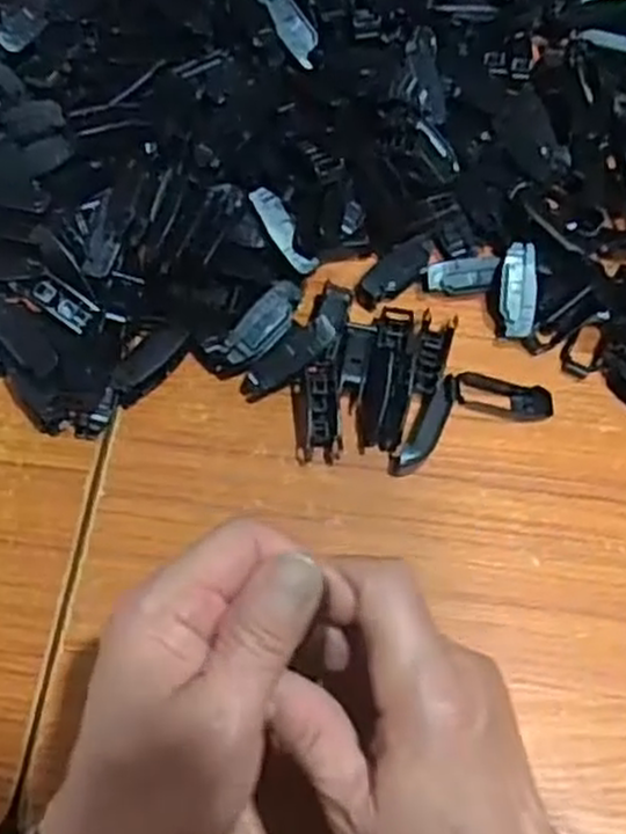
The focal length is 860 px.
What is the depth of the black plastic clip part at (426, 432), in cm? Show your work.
Edge pixels: (453, 375), (396, 476)
Physical span: about 5.7 cm
Apparent span = sqrt((453 - 396)^2 + (476 - 375)^2) = 116 px
Depth = focal length * physical span / apparent span = 860 * 5.7 / 116 = 42.3 cm
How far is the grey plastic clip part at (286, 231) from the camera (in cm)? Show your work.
Edge pixels: (257, 188), (309, 274)
Physical span: about 5.1 cm
Apparent span = sqrt((309 - 257)^2 + (274 - 188)^2) = 100 px
Depth = focal length * physical span / apparent span = 860 * 5.1 / 100 = 43.9 cm
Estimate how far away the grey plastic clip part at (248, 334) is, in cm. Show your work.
Edge pixels: (207, 368), (301, 290)
Physical span: about 6.0 cm
Apparent span = sqrt((301 - 207)^2 + (368 - 290)^2) = 122 px
Depth = focal length * physical span / apparent span = 860 * 6.0 / 122 = 42.3 cm
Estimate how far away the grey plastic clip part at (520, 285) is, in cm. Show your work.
Edge pixels: (518, 242), (517, 339)
Physical span: about 5.0 cm
Apparent span = sqrt((518 - 517)^2 + (339 - 242)^2) = 97 px
Depth = focal length * physical span / apparent span = 860 * 5.0 / 97 = 44.3 cm
